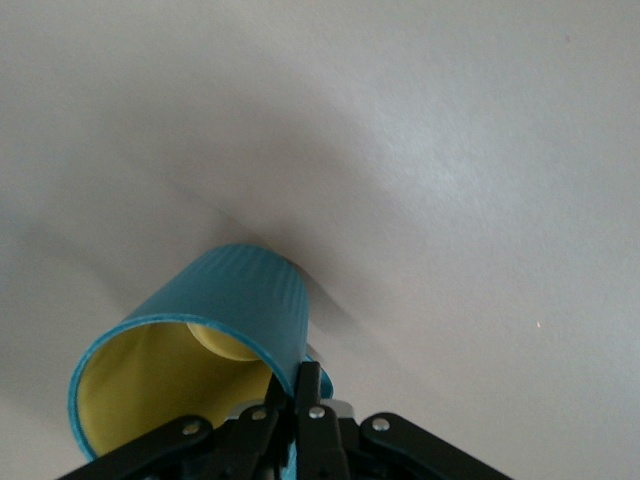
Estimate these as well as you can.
what is distance of the cup located at (236, 301) to the camera
Use a full sentence.
=> The distance between the lens and the cup located at (236, 301) is 14.5 centimeters.
Give the depth of point (46, 24) relative to the camera. Use a full sentence.
=> The range from the camera to point (46, 24) is 19.3 centimeters.
Quick one: point (396, 94) or point (573, 350), which is farther out from the camera? Use a full sentence.
=> In terms of distance to the camera, between point (573, 350) and point (396, 94) the larger belongs to point (573, 350).
If you measured from the camera, would point (274, 455) or point (585, 155) be closer? Use a full sentence.
=> Of the two, point (274, 455) and point (585, 155), the one nearest the camera is point (274, 455).
depth of point (101, 113)
Use a full sentence.
=> Relative to the camera, point (101, 113) sits at a depth of 20.3 centimeters.
Distance of point (18, 52) from the lens? Use a full sentence.
=> The camera is separated from point (18, 52) by 19.7 centimeters.
What distance separates point (101, 113) from the cup located at (236, 301)? Tell me briefly.
=> Straight-line distance, point (101, 113) to the cup located at (236, 301): 13.7 centimeters.
dist point (274, 455) to point (46, 24)? Use a full sentence.
=> The Euclidean distance from point (274, 455) to point (46, 24) measures 22.7 centimeters.
